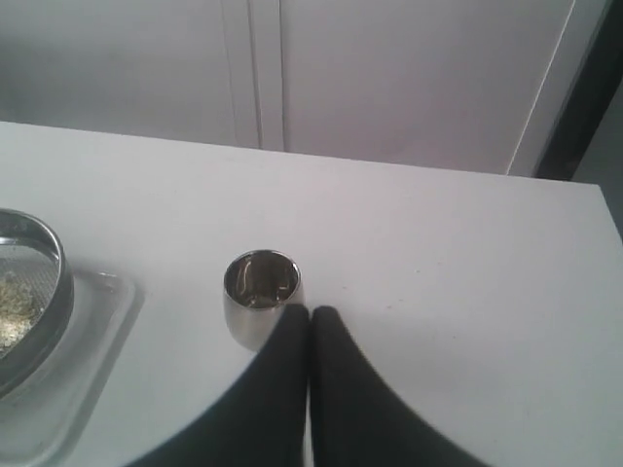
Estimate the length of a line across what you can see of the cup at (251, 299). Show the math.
Actual size: about 8.2 cm
Edges: (228, 324), (290, 259)
Size in the image = sqrt((290 - 228)^2 + (324 - 259)^2) = 90 px
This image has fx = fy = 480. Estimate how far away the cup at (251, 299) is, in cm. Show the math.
Depth = focal length * actual size / size in the image = 480 * 8.2 / 90 = 43.7 cm
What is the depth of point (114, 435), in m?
0.411
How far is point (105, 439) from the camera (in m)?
0.408
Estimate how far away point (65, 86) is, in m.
1.256
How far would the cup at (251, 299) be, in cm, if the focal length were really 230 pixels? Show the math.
Depth = focal length * actual size / size in the image = 230 * 8.2 / 90 = 21.0 cm
